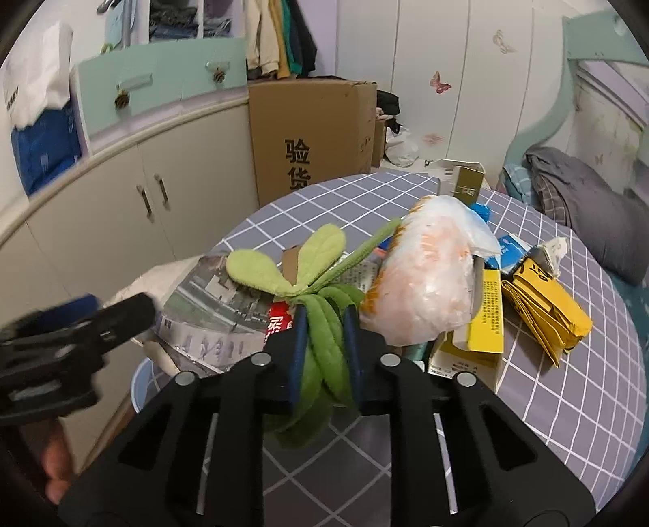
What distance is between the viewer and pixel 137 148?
50.3 cm

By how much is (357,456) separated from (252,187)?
1.128 metres

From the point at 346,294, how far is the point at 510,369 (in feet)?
0.465

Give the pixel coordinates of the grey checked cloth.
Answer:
[527, 410]

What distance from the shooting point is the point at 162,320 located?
0.430ft

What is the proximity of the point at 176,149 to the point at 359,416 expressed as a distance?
82.5cm

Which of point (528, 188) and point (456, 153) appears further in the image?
point (456, 153)

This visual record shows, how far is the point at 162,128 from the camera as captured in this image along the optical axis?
1.831ft

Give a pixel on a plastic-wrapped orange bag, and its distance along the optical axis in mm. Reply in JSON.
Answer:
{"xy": [430, 276], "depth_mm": 103}

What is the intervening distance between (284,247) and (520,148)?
1.562 metres

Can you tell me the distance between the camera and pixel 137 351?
63.4cm

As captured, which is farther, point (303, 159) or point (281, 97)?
point (303, 159)

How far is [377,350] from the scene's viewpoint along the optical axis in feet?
0.280

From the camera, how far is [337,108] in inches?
29.55

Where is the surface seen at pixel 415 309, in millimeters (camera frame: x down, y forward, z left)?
(25, 97, -37)

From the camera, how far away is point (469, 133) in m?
1.180

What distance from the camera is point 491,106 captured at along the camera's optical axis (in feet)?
3.351

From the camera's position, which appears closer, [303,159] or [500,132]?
[303,159]

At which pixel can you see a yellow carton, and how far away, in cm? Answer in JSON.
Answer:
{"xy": [483, 320], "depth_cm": 11.9}

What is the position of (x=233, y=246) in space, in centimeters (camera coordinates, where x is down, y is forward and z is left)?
(-0.3, 23.5, 9.1)
